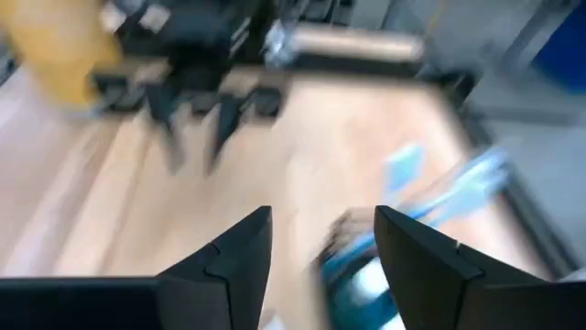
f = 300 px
What's the camera's distance to pixel (269, 150) in cm? Roughly is fine. Format: JSON
=> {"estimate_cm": 42}
From where the camera sits, does pixel (336, 300) lie nearer than pixel (546, 93)? Format: JSON
=> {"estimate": true}
Between pixel (336, 300) and pixel (131, 132), what's the distance in cm? Roughly is fine. Format: JSON
=> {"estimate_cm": 34}
